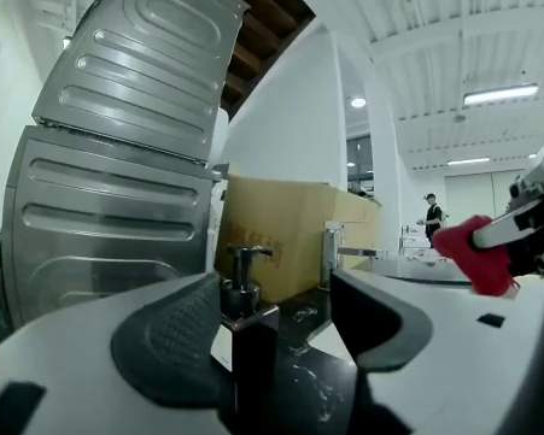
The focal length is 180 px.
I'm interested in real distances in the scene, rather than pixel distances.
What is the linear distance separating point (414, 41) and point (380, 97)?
722 millimetres

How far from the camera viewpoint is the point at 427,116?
2329 mm

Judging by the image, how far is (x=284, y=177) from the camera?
4.434ft

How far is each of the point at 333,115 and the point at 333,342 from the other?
1.260 m

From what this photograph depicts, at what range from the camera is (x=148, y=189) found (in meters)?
0.385

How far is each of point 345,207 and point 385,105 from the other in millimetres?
1825

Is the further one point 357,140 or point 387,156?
point 357,140

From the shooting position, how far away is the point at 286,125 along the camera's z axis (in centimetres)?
136.1

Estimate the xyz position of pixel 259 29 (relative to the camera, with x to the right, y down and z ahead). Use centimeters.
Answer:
(-11.3, -157.9, 104.8)

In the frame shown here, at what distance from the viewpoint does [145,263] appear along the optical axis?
0.392 m

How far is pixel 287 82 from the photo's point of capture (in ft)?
4.485

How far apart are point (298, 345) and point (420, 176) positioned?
18.175 feet

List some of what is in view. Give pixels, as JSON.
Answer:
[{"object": "soap dispenser", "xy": [245, 334]}]

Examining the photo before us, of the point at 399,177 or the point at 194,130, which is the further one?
the point at 399,177

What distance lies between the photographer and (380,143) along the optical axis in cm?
158.3

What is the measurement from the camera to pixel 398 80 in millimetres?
1712

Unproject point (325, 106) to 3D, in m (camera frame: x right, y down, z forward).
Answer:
(0.385, -0.789, 1.122)

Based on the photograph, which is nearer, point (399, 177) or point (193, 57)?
point (193, 57)
